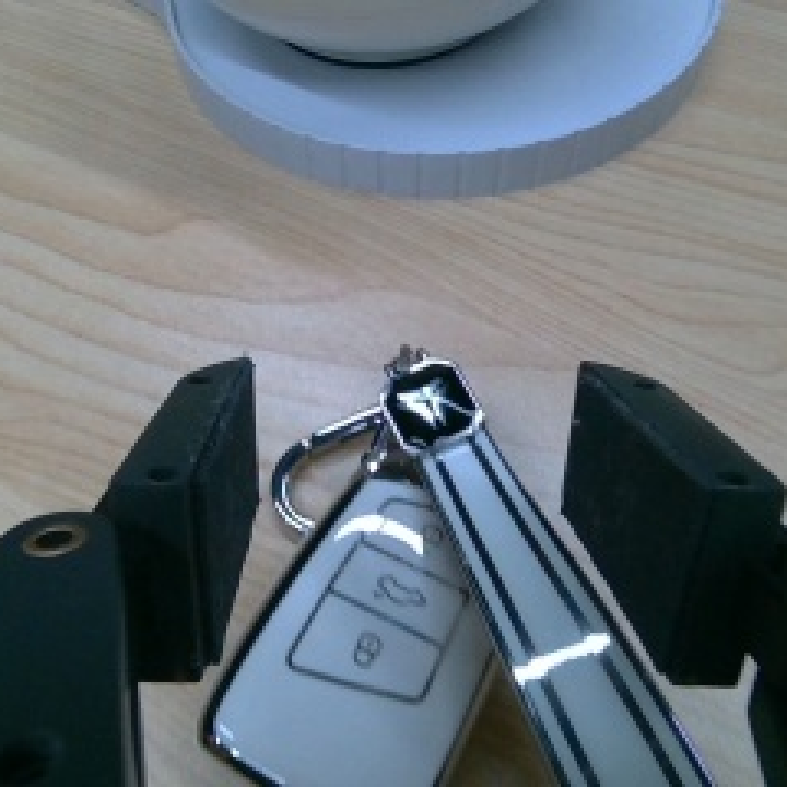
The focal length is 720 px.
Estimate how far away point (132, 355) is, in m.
0.17
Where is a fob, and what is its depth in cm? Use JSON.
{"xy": [349, 690], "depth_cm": 11.4}
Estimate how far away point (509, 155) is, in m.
0.18
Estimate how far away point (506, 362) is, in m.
0.17
